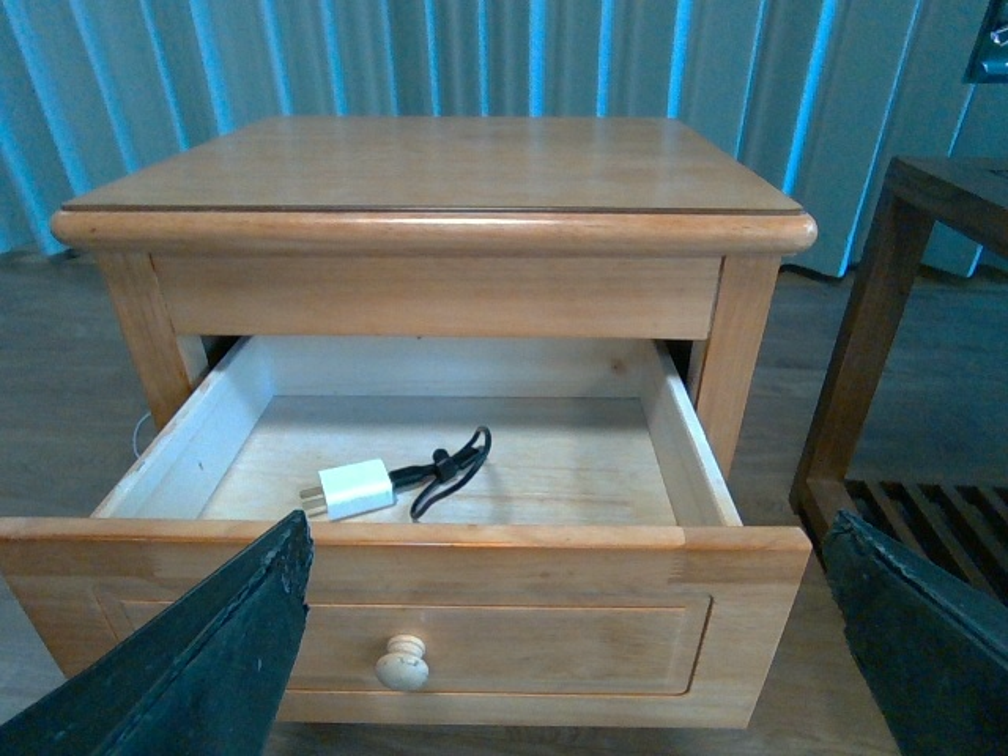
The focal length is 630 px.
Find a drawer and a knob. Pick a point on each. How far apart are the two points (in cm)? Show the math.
Drawer: at (589, 586), depth ≈ 28.3 cm
Knob: at (400, 670), depth ≈ 29.0 cm
Difference across the image ≈ 9.6 cm
Depth difference = 29.0 - 28.3 = 0.7 cm
Distance = √(difference across the image² + depth difference²) = √(9.6² + 0.7²) = 9.6 cm
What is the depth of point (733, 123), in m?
1.393
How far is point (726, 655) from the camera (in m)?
0.310
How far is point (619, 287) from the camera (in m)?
0.413
